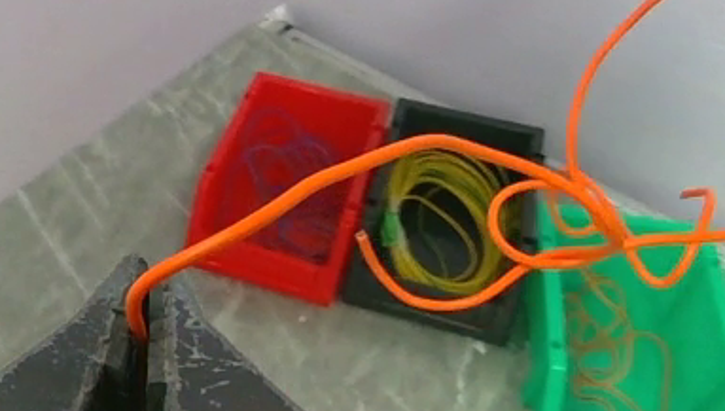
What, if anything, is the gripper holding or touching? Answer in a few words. An orange wire
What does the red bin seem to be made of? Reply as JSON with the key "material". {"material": "plastic"}
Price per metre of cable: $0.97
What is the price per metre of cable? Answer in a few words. $0.97 per metre
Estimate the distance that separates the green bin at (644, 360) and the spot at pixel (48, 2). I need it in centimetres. roughly 52.7 centimeters
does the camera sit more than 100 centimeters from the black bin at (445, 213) nope
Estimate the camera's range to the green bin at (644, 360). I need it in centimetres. roughly 65.7 centimeters
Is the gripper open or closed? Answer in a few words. Closed, or nearly so
